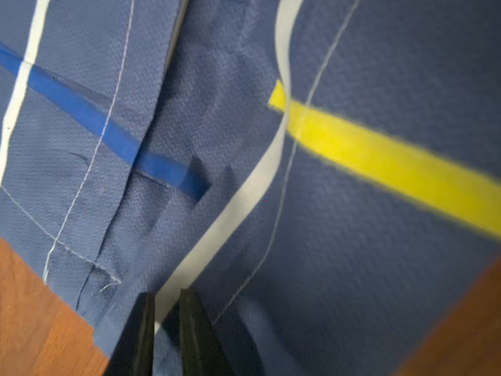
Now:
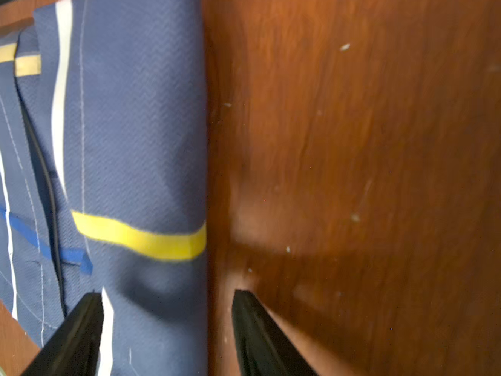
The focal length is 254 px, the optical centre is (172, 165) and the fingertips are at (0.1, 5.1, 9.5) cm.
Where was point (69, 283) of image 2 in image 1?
[134, 203]
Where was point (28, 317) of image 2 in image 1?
[24, 226]
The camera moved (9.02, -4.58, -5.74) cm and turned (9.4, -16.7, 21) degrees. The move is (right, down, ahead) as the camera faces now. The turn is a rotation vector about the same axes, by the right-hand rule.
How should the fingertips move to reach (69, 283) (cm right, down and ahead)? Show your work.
In image 1: (134, 203)
Lens distortion: small
With the camera's turn undone = (134, 203) rotated by (-9.4, 16.7, -21) degrees = (232, 245)
Disparity in x = 232 - 69 = 163 px
Pixels from centre = 232 - 172 = 60 px
Depth = (focal length * move right - pixels from centre * move ahead) / disparity = (254 * 9.02 - 60 * (-5.74)) / 163 = (2291.08 - (-344.4)) / 163 = 2635.48 / 163 = 16.2 cm
Right of the camera ≈ -6.5 cm
Down from the camera ≈ 7.0 cm
Offset = (right, down, depth) - fingertips = (-6.5, 7.0, 16.2) - (0.1, 5.1, 9.5) = (-6.6, 1.9, 6.7) cm
Would closing now pinch that exact spot? no
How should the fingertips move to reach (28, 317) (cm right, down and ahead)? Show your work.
In image 1: (24, 226)
Lens distortion: small
With the camera's turn undone = (24, 226) rotated by (-9.4, 16.7, -21) degrees = (140, 298)
Disparity in x = 140 - 28 = 112 px
Pixels from centre = 140 - 172 = -32 px
Depth = (focal length * move right - pixels from centre * move ahead) / disparity = (254 * 9.02 - (-32) * (-5.74)) / 112 = (2291.08 - 183.68) / 112 = 2107.4 / 112 = 18.8 cm
Right of the camera ≈ -10.6 cm
Down from the camera ≈ 10.5 cm
Offset = (right, down, depth) - fingertips = (-10.6, 10.5, 18.8) - (0.1, 5.1, 9.5) = (-10.7, 5.4, 9.3) cm
Would closing now pinch that exact spot? no
